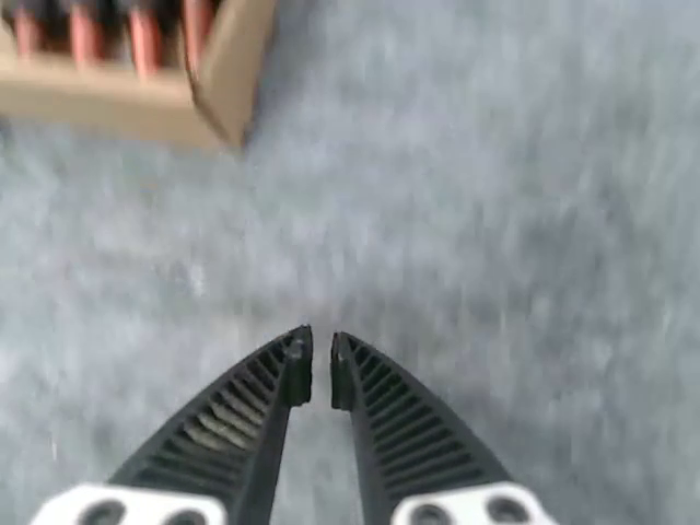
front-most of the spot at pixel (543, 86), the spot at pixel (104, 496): spot at pixel (104, 496)
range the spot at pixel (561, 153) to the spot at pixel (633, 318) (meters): 0.054
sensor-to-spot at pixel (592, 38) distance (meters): 0.163
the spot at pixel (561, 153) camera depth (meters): 0.156
